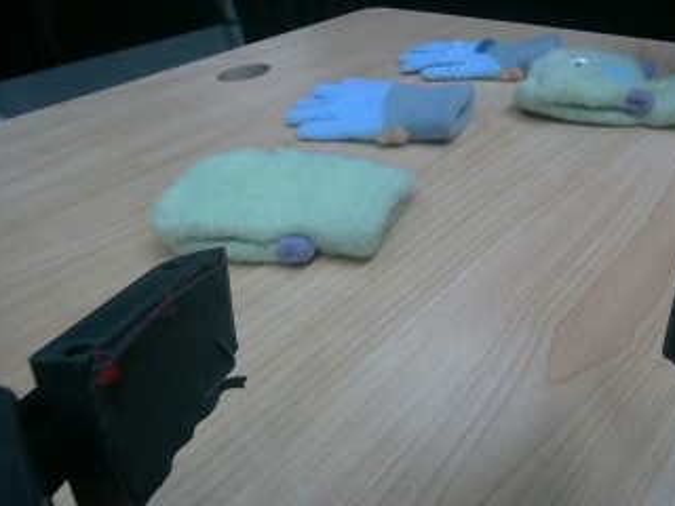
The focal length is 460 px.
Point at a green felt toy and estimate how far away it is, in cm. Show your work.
Location: (283, 205)
Opposite edges: (157, 201), (400, 211)
Size in the image = √((400 - 157)² + (211 - 201)²) = 243 px
Physical size ≈ 11.0 cm
Depth = focal length · physical size / size in the image = 460 · 11.0 / 243 = 20.8 cm
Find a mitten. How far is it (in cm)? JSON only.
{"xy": [387, 112], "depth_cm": 29.3}
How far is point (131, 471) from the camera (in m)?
0.062
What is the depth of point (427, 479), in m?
0.125
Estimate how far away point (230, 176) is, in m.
0.219
